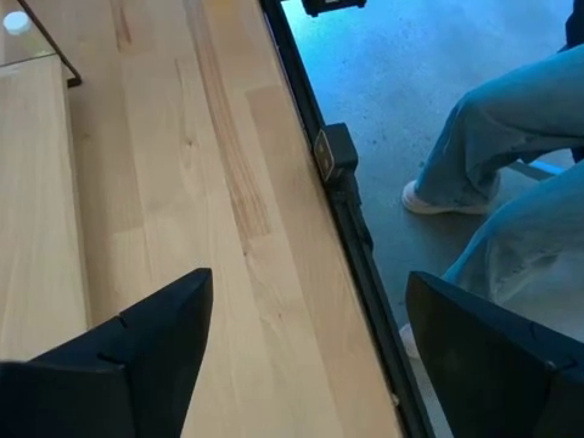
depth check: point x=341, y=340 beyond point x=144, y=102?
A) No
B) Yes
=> A)
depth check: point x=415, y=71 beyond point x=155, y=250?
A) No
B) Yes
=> B)
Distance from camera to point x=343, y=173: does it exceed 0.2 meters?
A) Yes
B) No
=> A)
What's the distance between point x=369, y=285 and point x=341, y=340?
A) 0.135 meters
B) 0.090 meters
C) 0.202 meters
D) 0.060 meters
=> D)
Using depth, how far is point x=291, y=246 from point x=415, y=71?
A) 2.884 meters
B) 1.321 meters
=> B)
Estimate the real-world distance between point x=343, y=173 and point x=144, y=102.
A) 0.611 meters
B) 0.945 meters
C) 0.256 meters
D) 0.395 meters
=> C)
